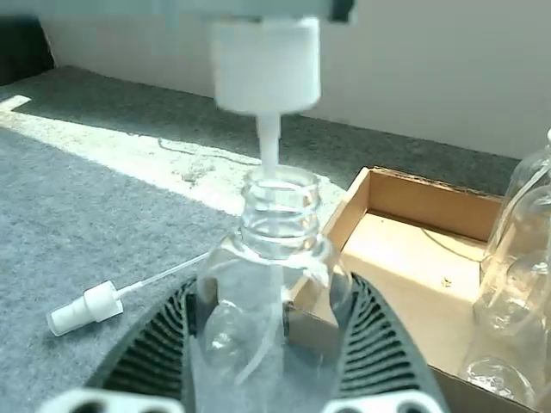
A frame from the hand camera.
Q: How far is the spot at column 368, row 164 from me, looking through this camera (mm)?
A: 394 mm
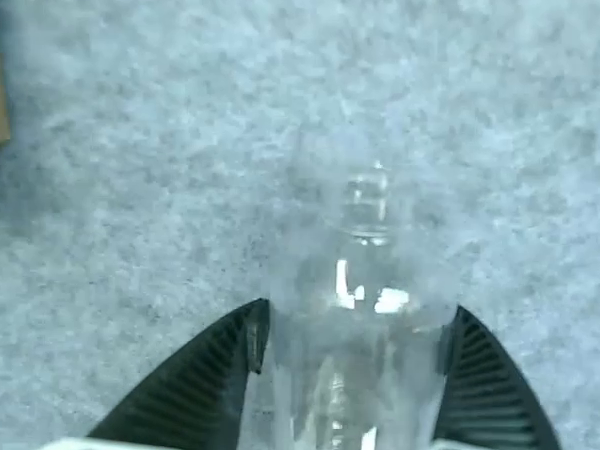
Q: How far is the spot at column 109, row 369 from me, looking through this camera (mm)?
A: 143 mm
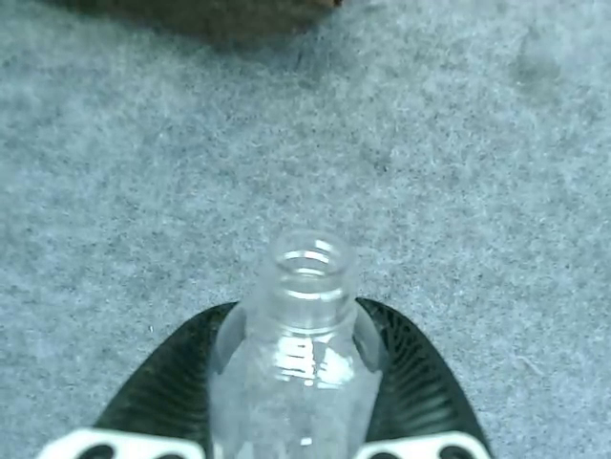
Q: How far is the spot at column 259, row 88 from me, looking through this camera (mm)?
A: 157 mm
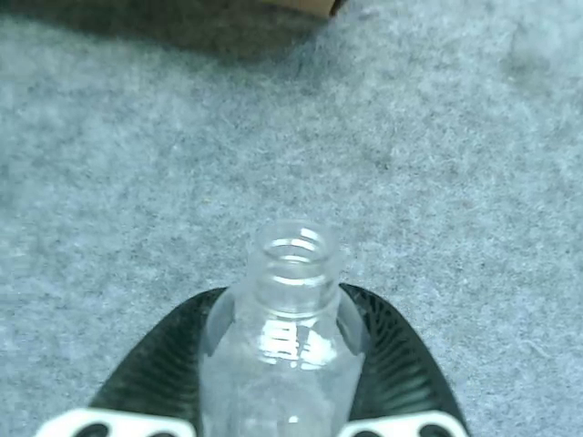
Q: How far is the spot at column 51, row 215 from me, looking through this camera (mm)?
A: 166 mm
